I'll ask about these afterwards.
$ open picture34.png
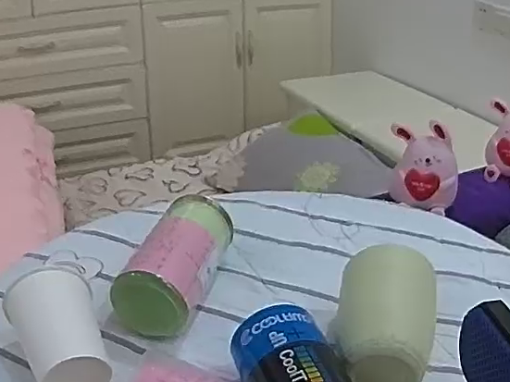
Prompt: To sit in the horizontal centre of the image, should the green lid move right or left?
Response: right

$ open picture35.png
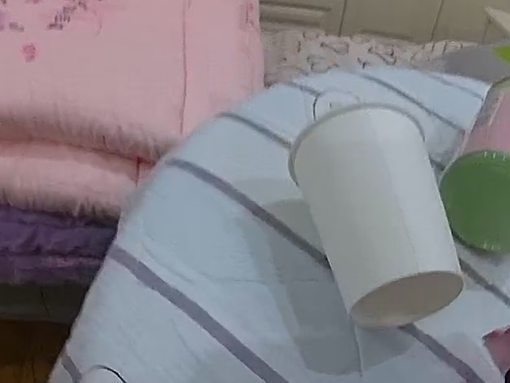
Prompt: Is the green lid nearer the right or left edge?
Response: right

